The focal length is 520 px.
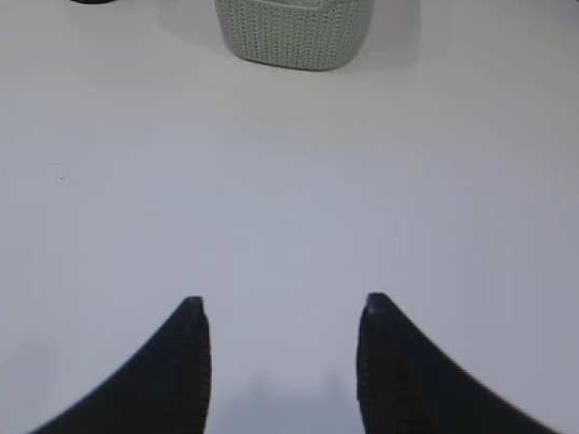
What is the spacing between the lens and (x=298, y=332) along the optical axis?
354 mm

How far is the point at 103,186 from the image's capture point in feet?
1.365

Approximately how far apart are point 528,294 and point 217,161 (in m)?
0.259

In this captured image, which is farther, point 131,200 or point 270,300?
point 131,200

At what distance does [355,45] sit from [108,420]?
48.4 centimetres

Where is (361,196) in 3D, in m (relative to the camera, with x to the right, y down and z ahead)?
(0.058, -0.017, 0.426)

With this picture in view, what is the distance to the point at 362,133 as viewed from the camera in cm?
46.9

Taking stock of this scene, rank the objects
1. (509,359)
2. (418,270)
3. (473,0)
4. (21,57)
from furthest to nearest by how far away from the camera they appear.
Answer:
(473,0), (21,57), (418,270), (509,359)

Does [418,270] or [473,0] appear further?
[473,0]

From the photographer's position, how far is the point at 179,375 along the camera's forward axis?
8.9cm

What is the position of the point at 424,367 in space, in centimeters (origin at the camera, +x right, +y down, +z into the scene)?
(2.2, 2.4, 8.7)

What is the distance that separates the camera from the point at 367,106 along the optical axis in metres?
0.491

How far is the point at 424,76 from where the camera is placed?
20.52 inches

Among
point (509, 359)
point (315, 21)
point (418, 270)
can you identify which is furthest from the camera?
point (315, 21)

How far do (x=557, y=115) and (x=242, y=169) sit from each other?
11.93 inches

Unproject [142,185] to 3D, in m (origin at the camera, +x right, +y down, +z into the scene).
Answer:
(-0.117, -0.025, 0.419)

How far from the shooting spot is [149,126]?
45.8 cm

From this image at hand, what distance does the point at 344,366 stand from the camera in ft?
1.125

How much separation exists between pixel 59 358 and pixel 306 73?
1.096 feet

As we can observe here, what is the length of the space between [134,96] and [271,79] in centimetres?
13.0

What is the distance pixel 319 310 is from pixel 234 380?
0.073 meters

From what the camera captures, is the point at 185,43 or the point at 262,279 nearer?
the point at 262,279

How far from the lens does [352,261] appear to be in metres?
0.389
